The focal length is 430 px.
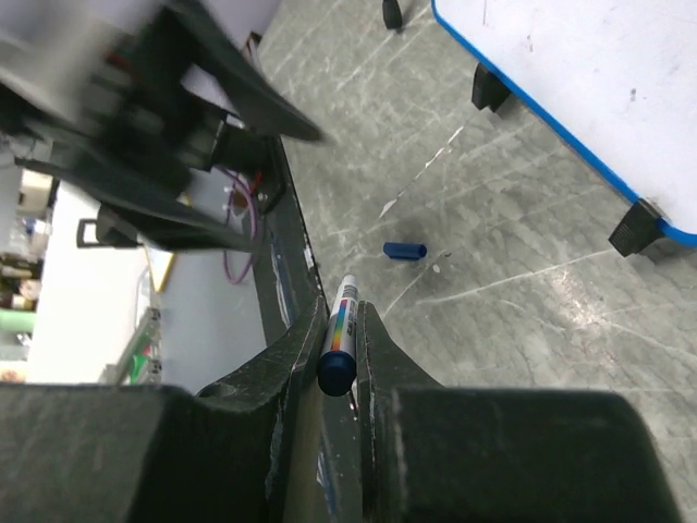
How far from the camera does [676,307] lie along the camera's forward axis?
0.21 meters

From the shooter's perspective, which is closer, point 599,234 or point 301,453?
point 301,453

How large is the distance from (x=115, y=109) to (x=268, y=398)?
251 millimetres

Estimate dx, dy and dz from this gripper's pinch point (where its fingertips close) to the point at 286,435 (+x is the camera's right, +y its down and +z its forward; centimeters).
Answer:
(-0.6, 1.0, -8.0)

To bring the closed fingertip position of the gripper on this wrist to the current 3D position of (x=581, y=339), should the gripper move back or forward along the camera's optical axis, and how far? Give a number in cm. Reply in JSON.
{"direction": "forward", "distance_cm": 9.4}

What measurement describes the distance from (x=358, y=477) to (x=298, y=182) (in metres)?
0.34

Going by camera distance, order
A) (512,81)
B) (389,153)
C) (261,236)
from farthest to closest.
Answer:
(261,236), (389,153), (512,81)

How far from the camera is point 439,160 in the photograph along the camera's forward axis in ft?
1.16

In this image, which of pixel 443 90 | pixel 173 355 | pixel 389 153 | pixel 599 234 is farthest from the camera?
pixel 173 355

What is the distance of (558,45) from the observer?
0.770 ft

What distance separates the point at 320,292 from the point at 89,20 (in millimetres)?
298

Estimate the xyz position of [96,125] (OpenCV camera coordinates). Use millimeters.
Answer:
(-151, -77, 245)

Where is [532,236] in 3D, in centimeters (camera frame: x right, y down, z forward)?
(11.4, -1.4, 27.8)

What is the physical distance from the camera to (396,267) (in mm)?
370

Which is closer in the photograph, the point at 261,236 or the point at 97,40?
the point at 97,40

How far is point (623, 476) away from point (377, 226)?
0.38 metres

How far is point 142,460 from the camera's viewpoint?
3.1cm

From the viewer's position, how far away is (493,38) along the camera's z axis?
28.9cm

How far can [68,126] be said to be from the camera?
0.23 meters

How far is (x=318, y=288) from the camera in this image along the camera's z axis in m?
0.46

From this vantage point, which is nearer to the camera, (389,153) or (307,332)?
(307,332)

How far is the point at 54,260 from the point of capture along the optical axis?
6.740ft

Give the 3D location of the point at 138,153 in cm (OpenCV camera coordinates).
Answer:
(-13.7, -6.7, 26.7)

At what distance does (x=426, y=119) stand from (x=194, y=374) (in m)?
0.54

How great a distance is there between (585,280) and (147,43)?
0.29m

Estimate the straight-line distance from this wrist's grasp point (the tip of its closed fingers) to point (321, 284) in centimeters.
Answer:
30.9

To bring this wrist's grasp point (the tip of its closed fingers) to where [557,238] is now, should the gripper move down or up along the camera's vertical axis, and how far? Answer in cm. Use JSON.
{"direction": "up", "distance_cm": 3.2}
